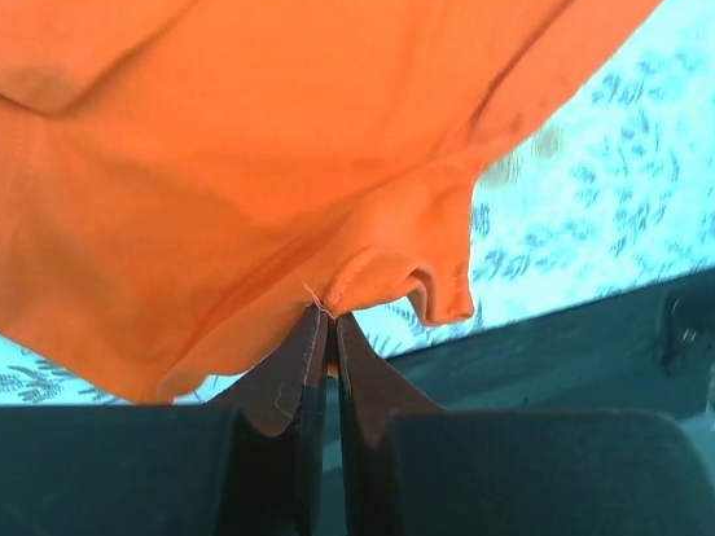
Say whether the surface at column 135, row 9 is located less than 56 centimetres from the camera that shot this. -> yes
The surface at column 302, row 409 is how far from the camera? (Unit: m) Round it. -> 0.08 metres
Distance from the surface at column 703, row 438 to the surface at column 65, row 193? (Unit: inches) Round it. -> 21 inches
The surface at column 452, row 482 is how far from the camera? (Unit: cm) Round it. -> 3 centimetres
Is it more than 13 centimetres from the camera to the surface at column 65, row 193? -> yes
